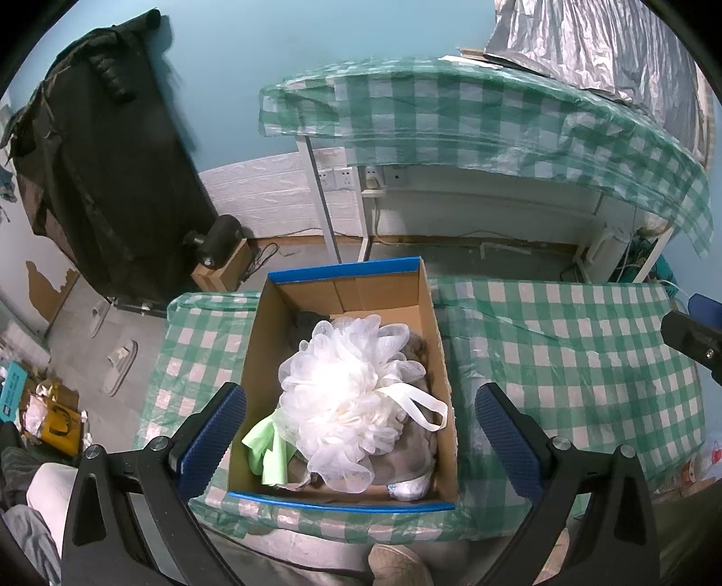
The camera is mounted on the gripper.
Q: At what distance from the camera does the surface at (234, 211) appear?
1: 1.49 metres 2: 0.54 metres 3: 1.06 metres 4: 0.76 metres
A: 3
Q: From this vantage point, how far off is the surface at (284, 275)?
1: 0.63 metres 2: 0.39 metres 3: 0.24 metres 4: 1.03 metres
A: 2
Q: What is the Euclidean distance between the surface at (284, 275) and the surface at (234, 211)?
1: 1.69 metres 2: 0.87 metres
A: 2
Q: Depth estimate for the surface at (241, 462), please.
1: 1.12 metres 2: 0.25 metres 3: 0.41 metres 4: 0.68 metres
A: 2
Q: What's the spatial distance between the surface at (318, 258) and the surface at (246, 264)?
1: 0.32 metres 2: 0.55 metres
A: 1
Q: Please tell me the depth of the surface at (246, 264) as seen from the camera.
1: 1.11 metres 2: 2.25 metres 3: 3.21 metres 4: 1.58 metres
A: 1
